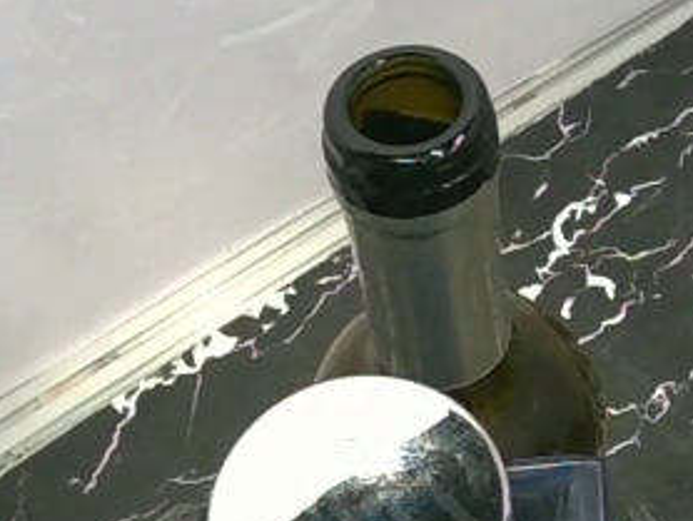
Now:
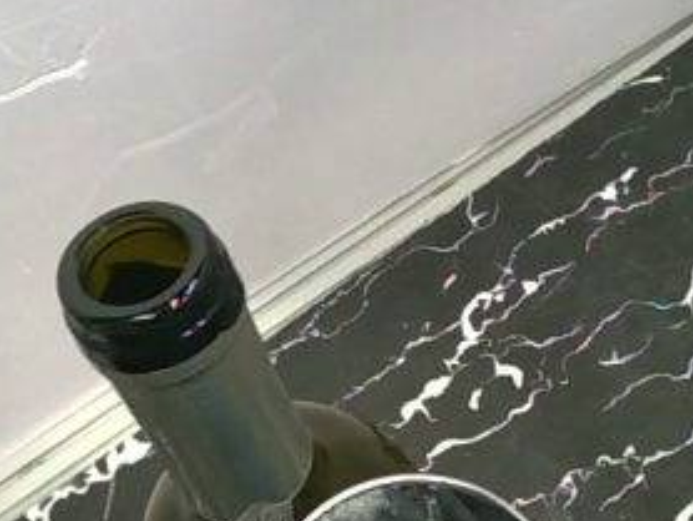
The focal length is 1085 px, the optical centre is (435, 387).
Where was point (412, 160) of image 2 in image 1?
[497, 68]
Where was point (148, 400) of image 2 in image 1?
[386, 248]
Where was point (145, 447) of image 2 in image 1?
[233, 341]
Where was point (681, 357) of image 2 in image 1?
out of view
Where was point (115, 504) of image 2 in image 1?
[203, 397]
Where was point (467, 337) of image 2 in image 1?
[558, 247]
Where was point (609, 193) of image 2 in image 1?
out of view
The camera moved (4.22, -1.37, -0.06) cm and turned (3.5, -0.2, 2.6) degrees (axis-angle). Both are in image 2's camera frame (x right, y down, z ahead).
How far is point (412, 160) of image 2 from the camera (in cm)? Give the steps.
In image 1: (497, 68)
Lens distortion: small
With the camera's turn undone = (497, 68) rotated by (-3.5, 0.2, -2.6) degrees = (487, 136)
Parallax in x = 487 - 412 = 75 px
Pixels from centre = 487 - 435 = 52 px
Depth = (focal length * move right - pixels from centre * move ahead) / parallax = (1085 * 4.22 - 52 * (-0.06)) / 75 = (4578.7 - (-3.12)) / 75 = 4581.82 / 75 = 61.1 cm
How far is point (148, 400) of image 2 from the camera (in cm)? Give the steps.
In image 1: (386, 248)
Lens distortion: small
With the camera's turn undone = (386, 248) rotated by (-3.5, 0.2, -2.6) degrees = (385, 317)
Parallax in x = 385 - 148 = 237 px
Pixels from centre = 385 - 435 = -50 px
Depth = (focal length * move right - pixels from centre * move ahead) / parallax = (1085 * 4.22 - (-50) * (-0.06)) / 237 = (4578.7 - 3) / 237 = 4575.7 / 237 = 19.3 cm
